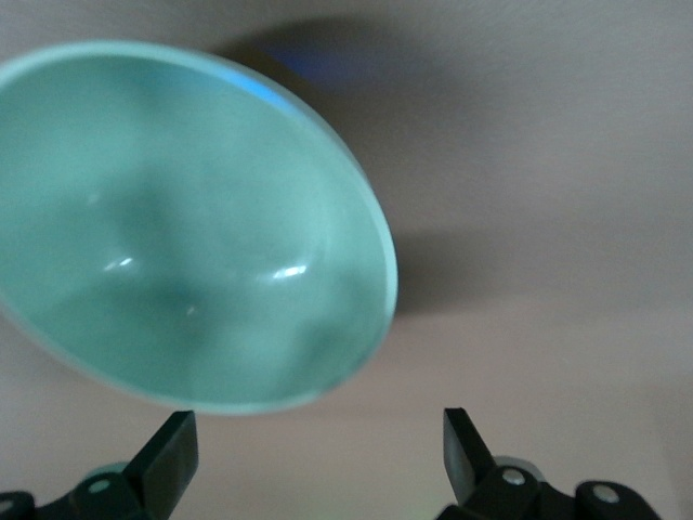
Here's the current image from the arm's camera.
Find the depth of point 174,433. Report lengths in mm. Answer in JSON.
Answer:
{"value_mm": 131}
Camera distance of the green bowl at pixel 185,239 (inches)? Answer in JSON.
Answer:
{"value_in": 7.1}
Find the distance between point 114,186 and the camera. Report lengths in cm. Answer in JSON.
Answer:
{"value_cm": 16.0}
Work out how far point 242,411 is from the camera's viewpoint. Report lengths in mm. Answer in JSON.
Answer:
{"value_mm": 170}
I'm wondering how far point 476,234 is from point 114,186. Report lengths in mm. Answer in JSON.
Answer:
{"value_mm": 147}
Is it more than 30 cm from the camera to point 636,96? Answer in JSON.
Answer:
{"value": false}
